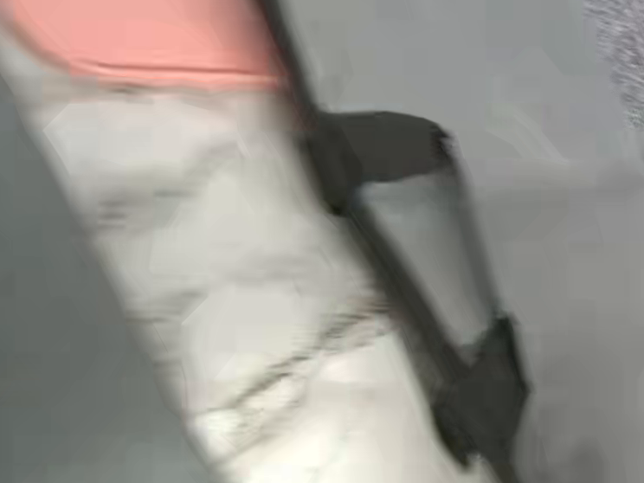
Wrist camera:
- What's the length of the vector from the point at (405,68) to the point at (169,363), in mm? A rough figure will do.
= 192
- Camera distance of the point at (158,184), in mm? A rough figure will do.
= 313
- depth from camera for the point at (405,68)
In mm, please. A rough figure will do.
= 350
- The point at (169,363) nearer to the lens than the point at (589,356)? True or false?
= true
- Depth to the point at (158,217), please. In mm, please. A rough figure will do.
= 306
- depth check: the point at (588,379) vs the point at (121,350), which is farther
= point at (588,379)
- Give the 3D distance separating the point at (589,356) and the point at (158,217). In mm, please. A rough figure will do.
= 240
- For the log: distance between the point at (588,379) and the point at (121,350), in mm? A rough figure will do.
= 242
